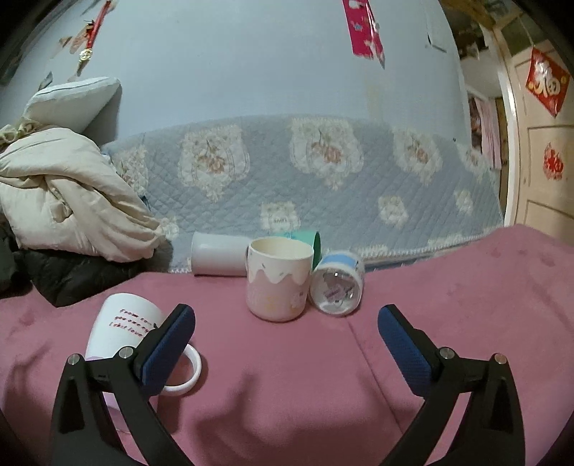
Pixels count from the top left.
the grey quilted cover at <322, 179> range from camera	514 millimetres
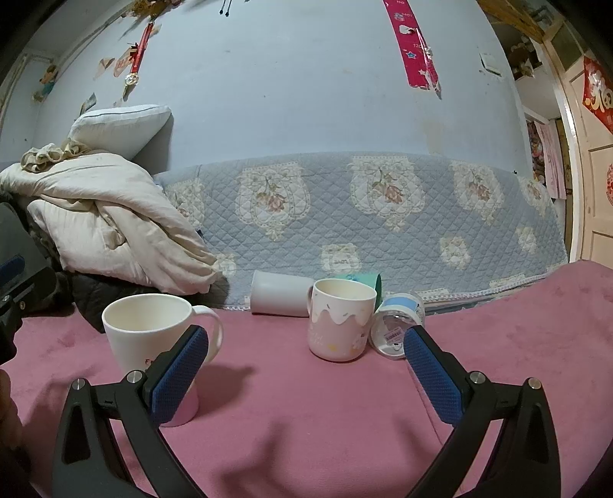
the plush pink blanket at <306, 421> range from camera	179 millimetres
